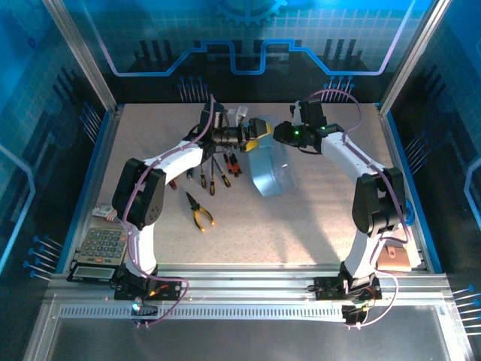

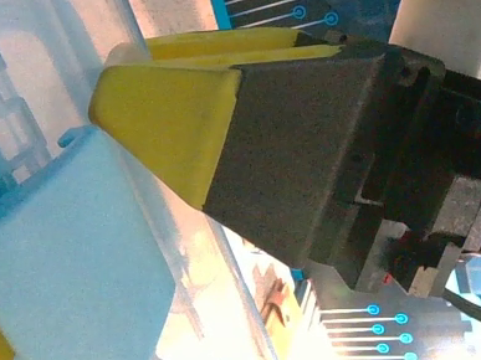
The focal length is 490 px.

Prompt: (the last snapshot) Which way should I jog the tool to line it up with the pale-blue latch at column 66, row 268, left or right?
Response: left

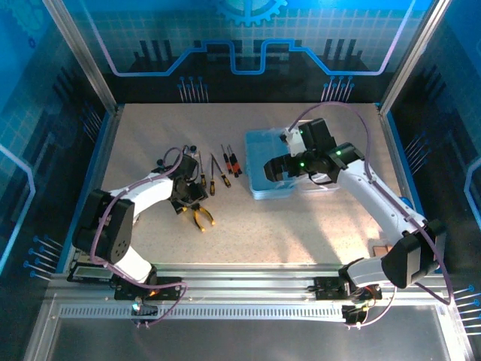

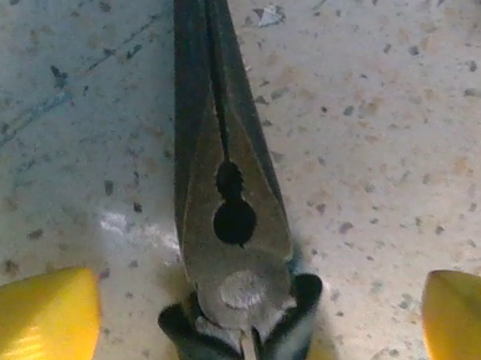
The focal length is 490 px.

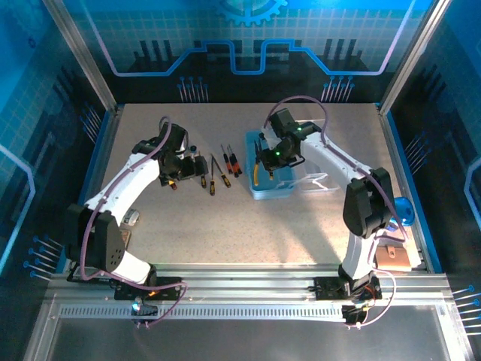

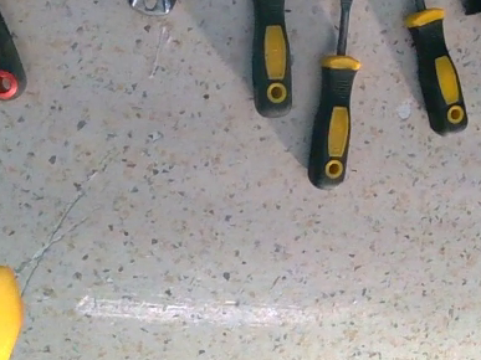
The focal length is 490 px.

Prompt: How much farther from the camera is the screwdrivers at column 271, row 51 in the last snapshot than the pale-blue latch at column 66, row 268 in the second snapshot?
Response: 3.9 in

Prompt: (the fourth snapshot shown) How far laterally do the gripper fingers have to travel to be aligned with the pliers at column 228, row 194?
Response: left: 0.2 in

